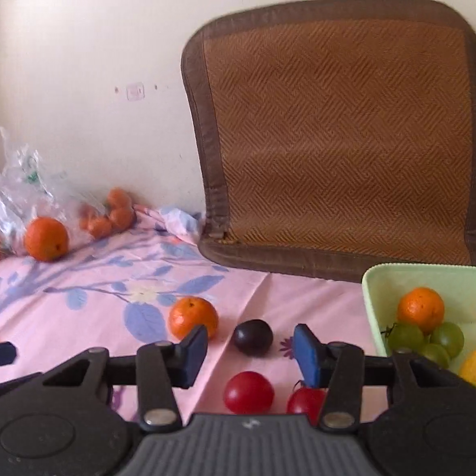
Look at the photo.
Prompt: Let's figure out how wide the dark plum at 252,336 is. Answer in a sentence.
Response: The real-world width of the dark plum at 252,336 is close to 3.0 centimeters.

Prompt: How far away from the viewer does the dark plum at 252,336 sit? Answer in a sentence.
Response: The distance between the lens and the dark plum at 252,336 is 21.4 centimeters.

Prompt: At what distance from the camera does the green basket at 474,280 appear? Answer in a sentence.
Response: The distance from the camera to the green basket at 474,280 comes out to 21.9 centimeters.

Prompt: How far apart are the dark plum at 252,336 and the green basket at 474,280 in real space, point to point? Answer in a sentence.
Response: From the dark plum at 252,336 to the green basket at 474,280 it is 20.7 centimeters.

